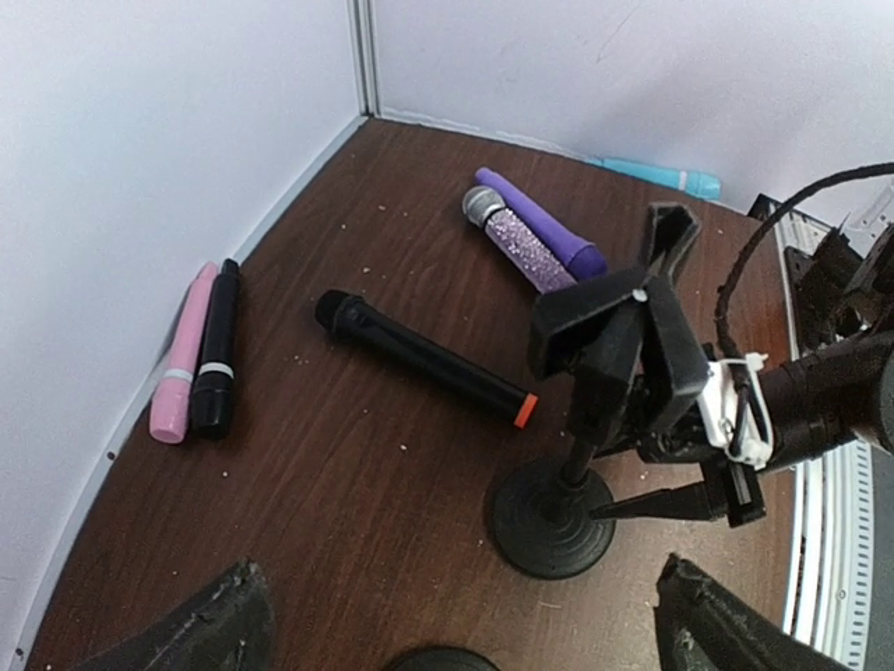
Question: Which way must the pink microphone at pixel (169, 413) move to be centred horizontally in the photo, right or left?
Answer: right

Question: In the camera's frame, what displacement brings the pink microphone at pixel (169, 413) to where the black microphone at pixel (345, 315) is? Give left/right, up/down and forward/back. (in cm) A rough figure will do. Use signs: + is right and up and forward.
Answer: 17, 10, 6

